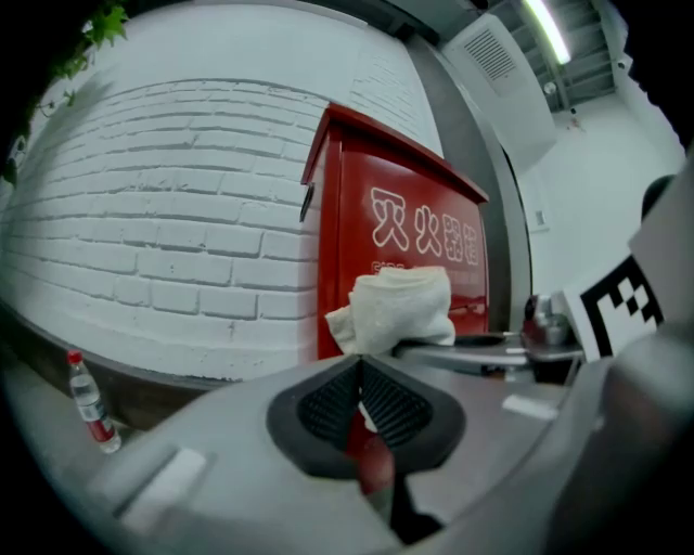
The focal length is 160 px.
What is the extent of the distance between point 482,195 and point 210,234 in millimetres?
568

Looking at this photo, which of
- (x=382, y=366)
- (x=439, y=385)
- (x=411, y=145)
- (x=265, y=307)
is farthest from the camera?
(x=265, y=307)

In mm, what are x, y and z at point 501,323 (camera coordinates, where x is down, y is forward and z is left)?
(145, 373, -441)

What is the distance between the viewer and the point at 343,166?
0.150 meters

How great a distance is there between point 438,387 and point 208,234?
0.417 meters

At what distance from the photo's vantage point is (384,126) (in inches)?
6.28

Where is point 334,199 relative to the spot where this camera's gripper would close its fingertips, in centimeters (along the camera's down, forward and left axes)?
(-12.3, 3.3, 2.4)

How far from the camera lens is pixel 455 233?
22.3 centimetres

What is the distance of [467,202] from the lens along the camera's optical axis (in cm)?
25.7

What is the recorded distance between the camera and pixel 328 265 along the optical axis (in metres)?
0.136

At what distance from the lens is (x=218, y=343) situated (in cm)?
26.4

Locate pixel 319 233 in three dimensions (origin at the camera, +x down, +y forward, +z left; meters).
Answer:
(-0.036, 0.137, 0.028)

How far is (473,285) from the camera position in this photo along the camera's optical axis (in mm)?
242

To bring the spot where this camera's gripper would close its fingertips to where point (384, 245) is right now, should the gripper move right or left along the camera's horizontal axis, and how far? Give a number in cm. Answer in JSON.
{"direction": "right", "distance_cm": 2.4}

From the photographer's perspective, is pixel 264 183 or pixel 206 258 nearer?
pixel 206 258

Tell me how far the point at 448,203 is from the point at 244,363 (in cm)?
48.0

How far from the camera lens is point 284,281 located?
1.106 feet

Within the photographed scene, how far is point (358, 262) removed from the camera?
0.477ft

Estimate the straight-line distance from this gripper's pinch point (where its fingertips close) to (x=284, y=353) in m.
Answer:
0.287

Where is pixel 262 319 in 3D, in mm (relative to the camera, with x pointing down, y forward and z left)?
(94, 312, 188)

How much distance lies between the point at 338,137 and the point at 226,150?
0.347m

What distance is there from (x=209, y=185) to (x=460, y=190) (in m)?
0.515

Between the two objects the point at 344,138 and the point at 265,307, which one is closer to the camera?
the point at 344,138

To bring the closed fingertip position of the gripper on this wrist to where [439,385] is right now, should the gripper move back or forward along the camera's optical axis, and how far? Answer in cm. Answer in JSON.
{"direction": "back", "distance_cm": 5.1}

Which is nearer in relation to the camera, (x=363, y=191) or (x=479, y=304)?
(x=363, y=191)

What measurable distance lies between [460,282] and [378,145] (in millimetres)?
223

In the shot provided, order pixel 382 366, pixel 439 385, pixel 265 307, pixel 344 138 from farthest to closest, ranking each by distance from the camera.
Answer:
pixel 265 307, pixel 344 138, pixel 382 366, pixel 439 385
